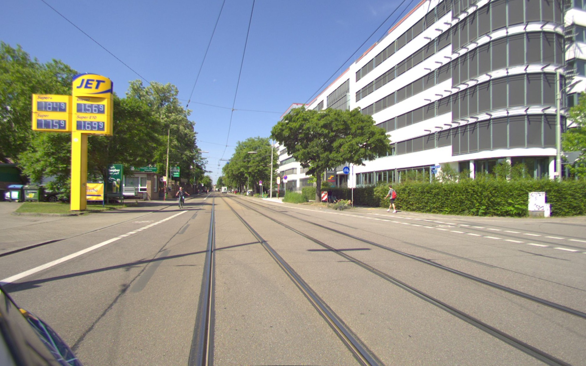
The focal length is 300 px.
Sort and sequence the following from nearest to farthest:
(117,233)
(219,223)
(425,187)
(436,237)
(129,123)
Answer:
(436,237)
(117,233)
(219,223)
(425,187)
(129,123)

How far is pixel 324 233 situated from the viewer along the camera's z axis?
1094 centimetres

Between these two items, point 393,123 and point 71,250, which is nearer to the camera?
point 71,250

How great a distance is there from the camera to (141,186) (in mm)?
38233

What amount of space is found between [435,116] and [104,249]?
101ft

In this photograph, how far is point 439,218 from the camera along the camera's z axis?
55.8 feet

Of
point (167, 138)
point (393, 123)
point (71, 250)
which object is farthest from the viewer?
point (167, 138)

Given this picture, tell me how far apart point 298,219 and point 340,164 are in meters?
9.20

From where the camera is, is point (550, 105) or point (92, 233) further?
point (550, 105)

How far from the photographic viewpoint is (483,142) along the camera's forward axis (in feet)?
81.9

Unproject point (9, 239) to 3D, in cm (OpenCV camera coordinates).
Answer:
(-869, 175, 948)

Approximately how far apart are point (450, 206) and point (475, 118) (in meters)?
11.4

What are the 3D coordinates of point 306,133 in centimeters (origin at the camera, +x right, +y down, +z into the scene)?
(161, -422, 2729)

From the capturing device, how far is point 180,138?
60.4 m

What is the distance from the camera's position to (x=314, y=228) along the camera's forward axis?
1249 cm

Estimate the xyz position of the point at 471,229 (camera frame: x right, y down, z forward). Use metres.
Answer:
(7.31, 1.85, 12.16)

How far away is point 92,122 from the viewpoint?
58.9 feet

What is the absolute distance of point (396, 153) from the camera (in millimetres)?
36922

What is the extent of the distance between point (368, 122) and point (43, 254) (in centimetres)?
2431

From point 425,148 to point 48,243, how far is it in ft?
103

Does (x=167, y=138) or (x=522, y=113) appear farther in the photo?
(x=167, y=138)

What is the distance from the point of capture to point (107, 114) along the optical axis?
18.2m

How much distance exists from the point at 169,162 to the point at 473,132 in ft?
139
